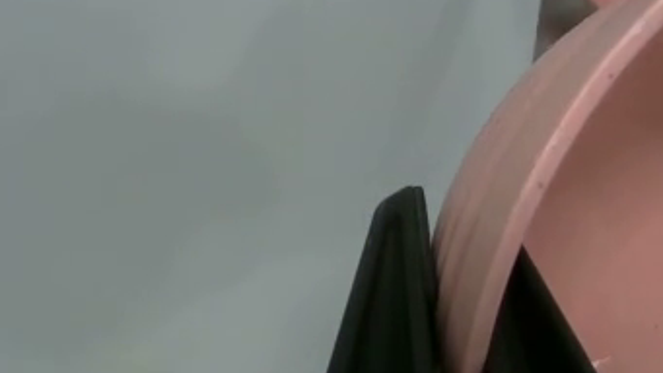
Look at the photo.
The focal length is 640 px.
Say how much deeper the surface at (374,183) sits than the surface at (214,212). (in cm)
6.4
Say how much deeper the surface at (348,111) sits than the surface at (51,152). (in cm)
7.9
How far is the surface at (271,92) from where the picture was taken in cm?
24.5
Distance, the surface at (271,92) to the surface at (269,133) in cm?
1.8
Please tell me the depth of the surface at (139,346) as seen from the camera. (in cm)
27.2
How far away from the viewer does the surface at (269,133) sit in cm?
25.6
